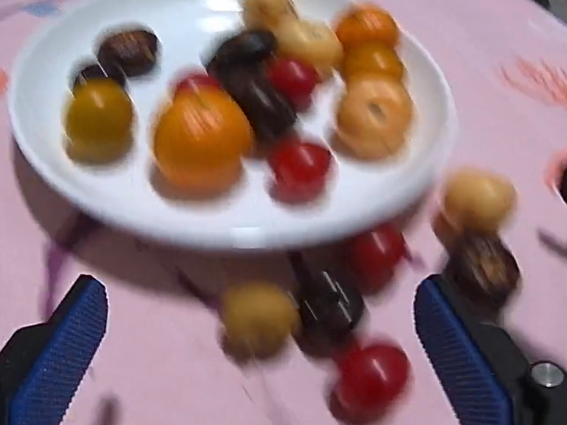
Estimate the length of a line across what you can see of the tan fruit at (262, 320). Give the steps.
Real span ≈ 2.9 cm
Edge pixels: (222, 325), (299, 316)
Apparent span = √((299 - 222)² + (325 - 316)²) = 78 px
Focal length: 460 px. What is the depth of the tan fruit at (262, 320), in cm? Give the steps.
Distance from the camera = focal length · real span / apparent span = 460 · 2.9 / 78 = 17.1 cm
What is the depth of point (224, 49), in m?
0.263
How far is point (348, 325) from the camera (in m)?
0.165
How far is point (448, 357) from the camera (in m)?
0.090
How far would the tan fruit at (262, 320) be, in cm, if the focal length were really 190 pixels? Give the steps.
Distance from the camera = focal length · real span / apparent span = 190 · 2.9 / 78 = 7.1 cm
